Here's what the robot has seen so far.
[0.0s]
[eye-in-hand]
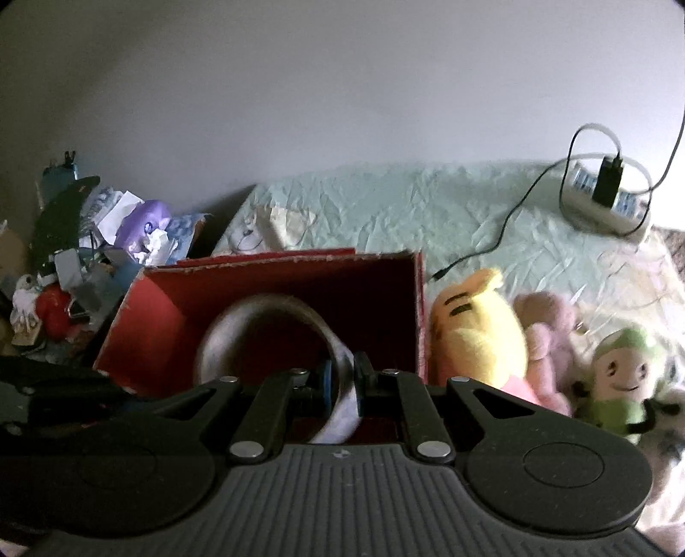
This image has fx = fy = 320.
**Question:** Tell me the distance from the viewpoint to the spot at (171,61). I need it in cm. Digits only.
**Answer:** 47.1

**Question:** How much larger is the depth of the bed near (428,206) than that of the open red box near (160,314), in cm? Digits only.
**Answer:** 16.0

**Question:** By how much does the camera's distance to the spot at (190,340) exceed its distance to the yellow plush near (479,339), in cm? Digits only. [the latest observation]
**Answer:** 20.7

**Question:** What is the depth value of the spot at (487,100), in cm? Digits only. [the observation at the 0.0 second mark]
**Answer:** 45.0

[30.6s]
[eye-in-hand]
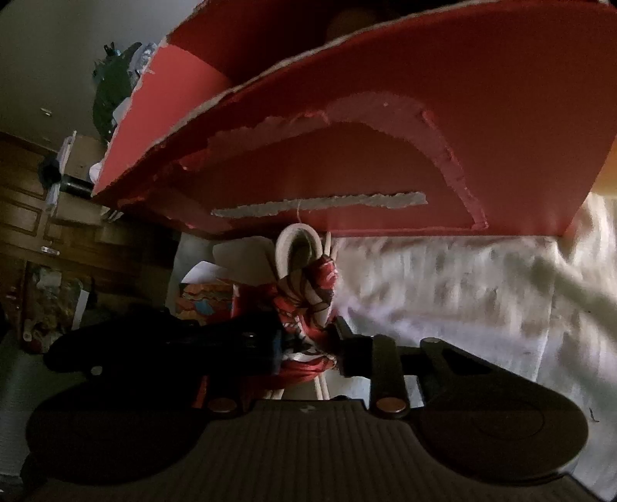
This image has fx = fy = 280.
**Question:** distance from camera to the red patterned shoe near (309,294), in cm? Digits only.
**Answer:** 11.2

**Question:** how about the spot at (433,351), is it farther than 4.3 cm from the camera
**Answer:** Yes.

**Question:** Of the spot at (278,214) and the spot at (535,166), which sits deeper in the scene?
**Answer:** spot at (278,214)

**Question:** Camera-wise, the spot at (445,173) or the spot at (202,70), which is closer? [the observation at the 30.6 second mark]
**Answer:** spot at (445,173)

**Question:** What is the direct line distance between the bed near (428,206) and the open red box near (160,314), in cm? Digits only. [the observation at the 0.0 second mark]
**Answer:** 42.6

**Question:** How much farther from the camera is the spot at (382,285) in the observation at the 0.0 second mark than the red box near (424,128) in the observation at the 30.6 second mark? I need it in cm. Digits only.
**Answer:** 22.2

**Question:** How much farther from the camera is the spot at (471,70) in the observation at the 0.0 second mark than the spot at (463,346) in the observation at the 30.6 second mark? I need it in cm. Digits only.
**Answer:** 29.0

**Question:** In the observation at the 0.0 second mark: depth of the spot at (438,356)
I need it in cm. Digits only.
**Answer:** 21.1

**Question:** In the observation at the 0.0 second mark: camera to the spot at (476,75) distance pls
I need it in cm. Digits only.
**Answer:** 42.2

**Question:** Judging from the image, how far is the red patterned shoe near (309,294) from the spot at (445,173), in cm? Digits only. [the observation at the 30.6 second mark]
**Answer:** 6.7

